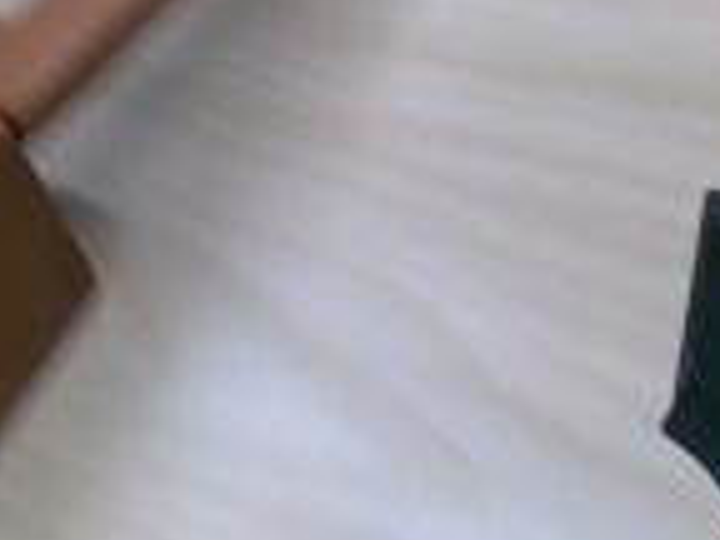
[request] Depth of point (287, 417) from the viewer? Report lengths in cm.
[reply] 18.4
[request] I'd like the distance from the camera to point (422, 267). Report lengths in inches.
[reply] 7.7
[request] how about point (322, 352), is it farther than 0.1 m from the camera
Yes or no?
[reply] yes
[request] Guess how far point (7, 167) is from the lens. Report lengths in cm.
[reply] 16.2
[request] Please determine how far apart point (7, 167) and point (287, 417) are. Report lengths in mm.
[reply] 62
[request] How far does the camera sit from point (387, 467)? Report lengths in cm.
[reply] 17.8
